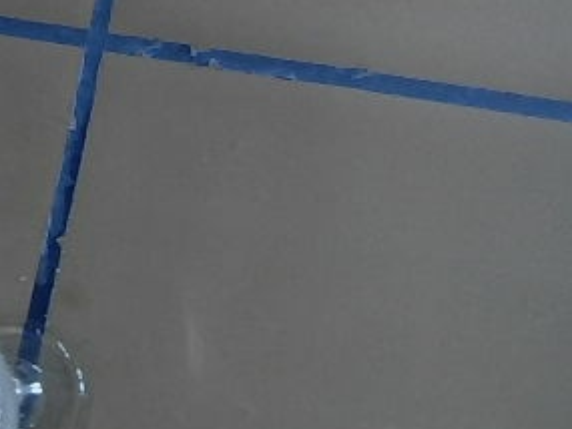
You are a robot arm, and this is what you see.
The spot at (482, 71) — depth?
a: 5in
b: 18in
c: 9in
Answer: b
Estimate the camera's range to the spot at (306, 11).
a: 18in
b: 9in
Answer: a
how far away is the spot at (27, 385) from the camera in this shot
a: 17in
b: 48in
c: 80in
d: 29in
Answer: a
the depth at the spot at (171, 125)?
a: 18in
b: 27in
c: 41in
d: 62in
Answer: a
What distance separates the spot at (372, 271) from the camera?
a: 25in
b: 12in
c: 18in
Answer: c
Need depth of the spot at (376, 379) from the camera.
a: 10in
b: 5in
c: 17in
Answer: c
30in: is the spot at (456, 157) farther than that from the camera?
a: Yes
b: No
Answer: b
